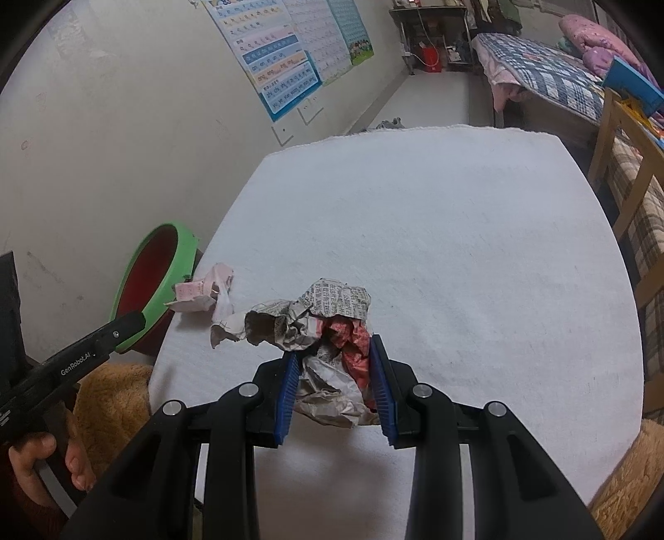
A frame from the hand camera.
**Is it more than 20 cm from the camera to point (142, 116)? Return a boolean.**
true

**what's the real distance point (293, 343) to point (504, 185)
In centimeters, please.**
My estimate is 28.5 cm.

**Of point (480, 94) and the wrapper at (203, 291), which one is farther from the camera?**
Probably point (480, 94).

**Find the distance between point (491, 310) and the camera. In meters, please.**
About 0.175 m from the camera.

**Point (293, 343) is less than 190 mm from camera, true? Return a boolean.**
true

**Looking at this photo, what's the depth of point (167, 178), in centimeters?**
About 51.6 cm from the camera.

